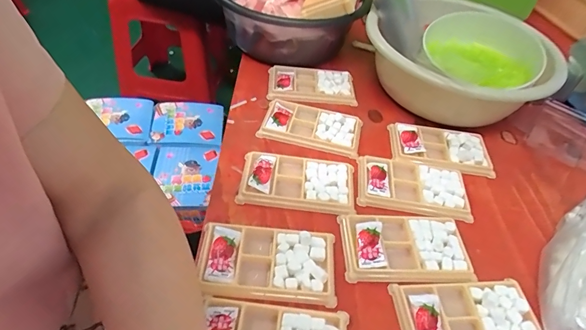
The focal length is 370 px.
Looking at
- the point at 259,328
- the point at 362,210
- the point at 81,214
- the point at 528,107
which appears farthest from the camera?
the point at 528,107

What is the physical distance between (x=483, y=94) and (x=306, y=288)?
0.33 meters

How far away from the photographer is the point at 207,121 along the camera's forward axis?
0.90 meters

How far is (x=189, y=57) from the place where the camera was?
1.32 m

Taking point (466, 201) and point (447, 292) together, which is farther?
point (466, 201)

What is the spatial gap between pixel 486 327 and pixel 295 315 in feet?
0.59

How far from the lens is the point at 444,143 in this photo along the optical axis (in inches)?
20.40

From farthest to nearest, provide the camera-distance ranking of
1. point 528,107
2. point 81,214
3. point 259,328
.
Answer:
1. point 528,107
2. point 259,328
3. point 81,214

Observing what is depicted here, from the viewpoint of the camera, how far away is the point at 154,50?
179.3 centimetres

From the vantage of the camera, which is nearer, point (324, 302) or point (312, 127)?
point (324, 302)

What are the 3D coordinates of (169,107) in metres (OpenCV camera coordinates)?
(-0.307, -0.144, 0.924)

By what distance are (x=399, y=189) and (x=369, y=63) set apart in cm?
27.1

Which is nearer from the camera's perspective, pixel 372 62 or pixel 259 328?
pixel 259 328

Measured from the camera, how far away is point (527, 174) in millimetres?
513

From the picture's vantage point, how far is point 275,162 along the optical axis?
460mm

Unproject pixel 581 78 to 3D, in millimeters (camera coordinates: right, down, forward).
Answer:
(489, -146, 630)

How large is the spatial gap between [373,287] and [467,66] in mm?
436

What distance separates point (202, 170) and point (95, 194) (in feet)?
1.78

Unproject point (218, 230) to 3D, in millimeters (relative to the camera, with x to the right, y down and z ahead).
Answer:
(-77, 68, 385)

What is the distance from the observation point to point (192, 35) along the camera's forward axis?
50.55 inches

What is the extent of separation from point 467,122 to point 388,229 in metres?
0.24

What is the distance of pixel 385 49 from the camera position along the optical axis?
53.1 cm

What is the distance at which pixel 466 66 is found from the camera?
2.061 ft
